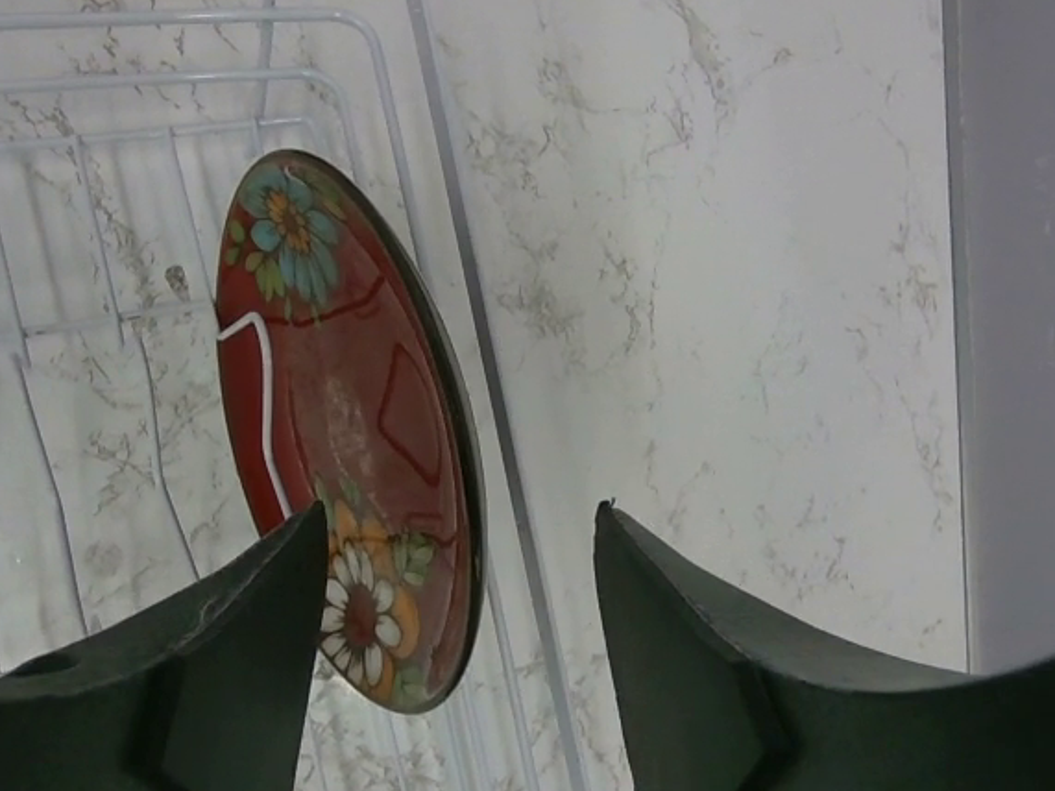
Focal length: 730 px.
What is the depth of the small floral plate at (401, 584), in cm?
19.2
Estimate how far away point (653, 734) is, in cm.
10.3
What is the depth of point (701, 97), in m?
0.35
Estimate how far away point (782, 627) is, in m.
0.09
